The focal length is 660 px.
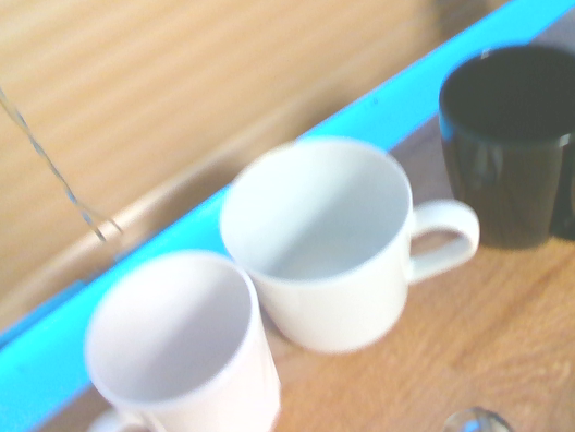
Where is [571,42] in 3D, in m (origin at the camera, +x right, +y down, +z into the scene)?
(0.225, -0.138, 0.520)

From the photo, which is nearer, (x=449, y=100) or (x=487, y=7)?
(x=449, y=100)

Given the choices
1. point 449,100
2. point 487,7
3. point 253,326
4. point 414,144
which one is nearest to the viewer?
point 253,326

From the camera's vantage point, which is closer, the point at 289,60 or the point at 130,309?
the point at 130,309

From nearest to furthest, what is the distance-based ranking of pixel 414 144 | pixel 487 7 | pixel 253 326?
pixel 253 326 < pixel 414 144 < pixel 487 7

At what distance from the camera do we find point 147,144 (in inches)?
17.24

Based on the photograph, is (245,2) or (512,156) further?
(245,2)

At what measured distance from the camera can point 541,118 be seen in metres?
0.382

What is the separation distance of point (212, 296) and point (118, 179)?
0.135 metres

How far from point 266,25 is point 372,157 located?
0.146 metres

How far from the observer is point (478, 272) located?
0.393 m

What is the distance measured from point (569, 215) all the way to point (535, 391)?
9.9cm

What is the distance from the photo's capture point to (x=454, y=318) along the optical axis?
0.376 metres

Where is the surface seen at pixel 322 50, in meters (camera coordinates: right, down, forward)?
(0.027, -0.125, 0.496)

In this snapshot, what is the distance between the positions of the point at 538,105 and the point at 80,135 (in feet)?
0.894

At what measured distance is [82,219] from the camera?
43.4cm

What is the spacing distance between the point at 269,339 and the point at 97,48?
0.645ft

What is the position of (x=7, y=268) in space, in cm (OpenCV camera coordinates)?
(-17.2, 3.2, 41.6)

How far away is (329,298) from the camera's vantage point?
32.5 cm

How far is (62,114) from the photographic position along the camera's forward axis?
1.288 feet

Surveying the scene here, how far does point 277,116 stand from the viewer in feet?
1.638

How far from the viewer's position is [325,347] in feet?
1.221

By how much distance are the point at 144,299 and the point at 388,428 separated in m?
0.141
